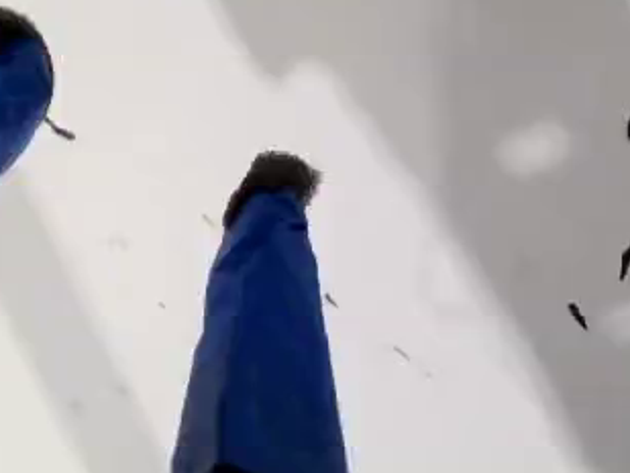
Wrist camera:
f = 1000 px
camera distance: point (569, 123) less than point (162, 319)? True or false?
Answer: true
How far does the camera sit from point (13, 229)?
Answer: Approximately 23.9 cm.
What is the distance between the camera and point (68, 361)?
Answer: I'd say 25.6 cm.
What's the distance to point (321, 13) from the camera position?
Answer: Looks like 17.9 cm.
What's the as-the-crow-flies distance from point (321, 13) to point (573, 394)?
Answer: I'd say 8.9 cm.
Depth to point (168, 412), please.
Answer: Around 25.1 cm.
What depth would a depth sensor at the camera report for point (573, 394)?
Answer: It's 20.1 cm away.
